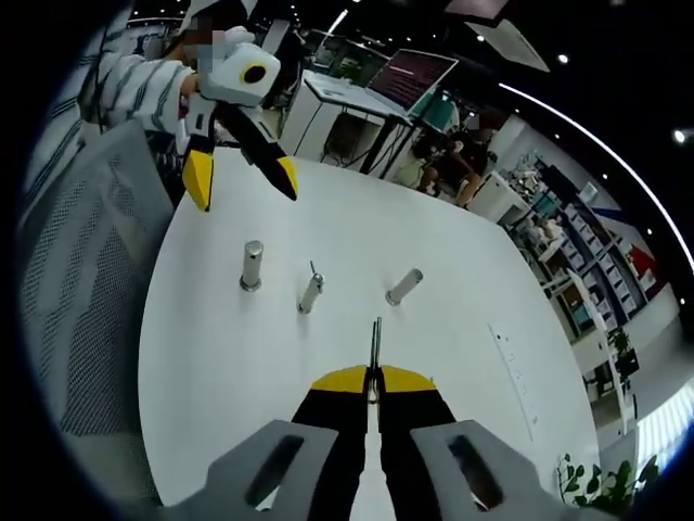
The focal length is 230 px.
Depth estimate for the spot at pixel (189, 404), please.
138 mm.
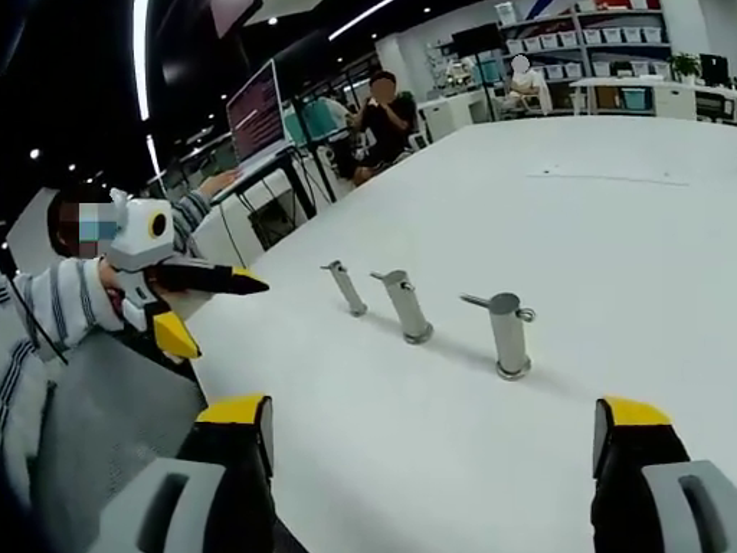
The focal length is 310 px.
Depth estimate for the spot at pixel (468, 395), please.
194 mm.
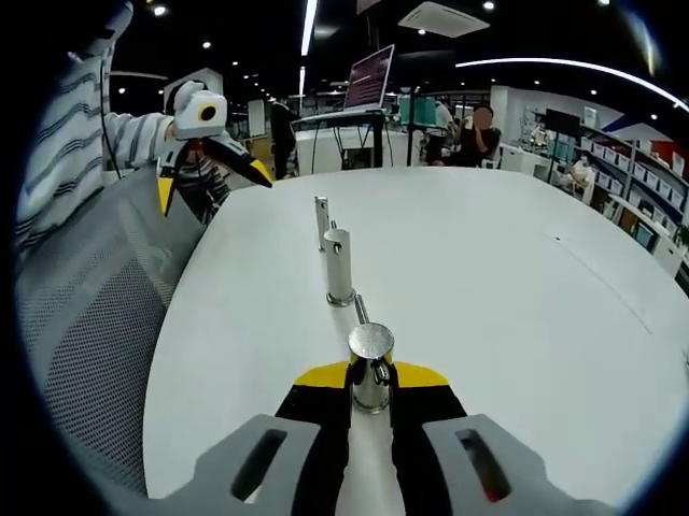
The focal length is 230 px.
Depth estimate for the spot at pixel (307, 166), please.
1925 mm.
